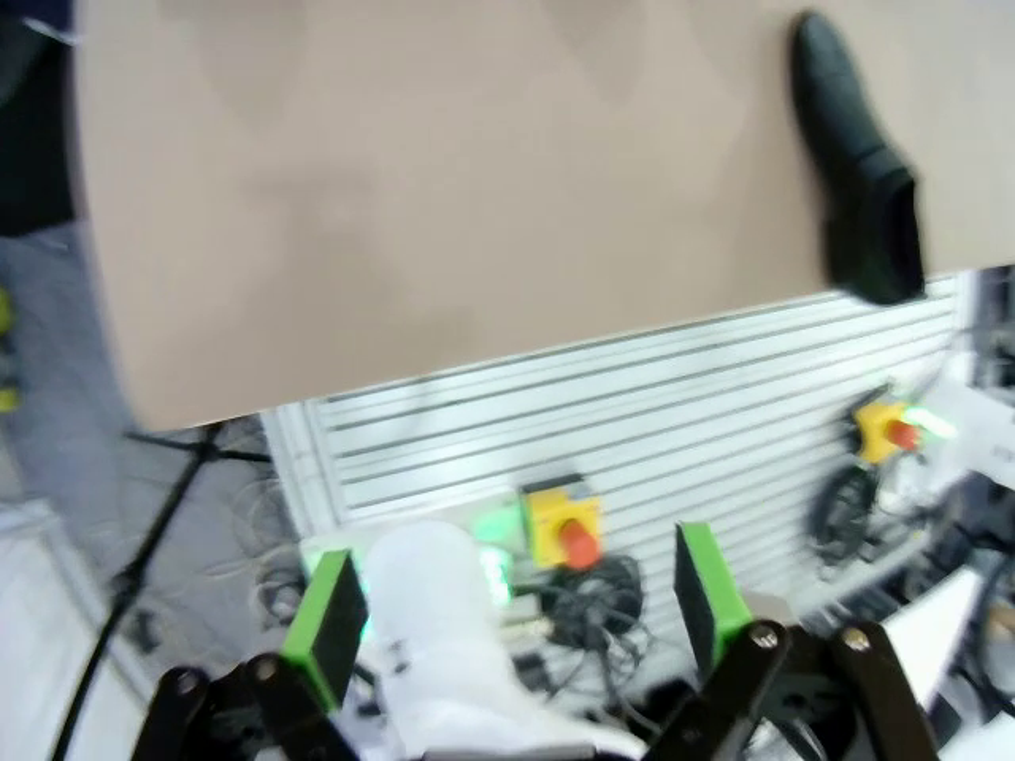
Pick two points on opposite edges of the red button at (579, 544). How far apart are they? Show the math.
Real span: about 5.2 cm
Opposite edges: (572, 518), (585, 566)
Apparent span = sqrt((585 - 572)^2 + (566 - 518)^2) = 50 px
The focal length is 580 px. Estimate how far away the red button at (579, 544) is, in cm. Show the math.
Depth = focal length * real span / apparent span = 580 * 5.2 / 50 = 60.3 cm
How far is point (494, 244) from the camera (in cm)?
40.2
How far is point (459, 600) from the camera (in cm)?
50.3
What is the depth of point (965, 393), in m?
0.699
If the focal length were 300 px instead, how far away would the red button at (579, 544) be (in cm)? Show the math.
Depth = focal length * real span / apparent span = 300 * 5.2 / 50 = 31.2 cm
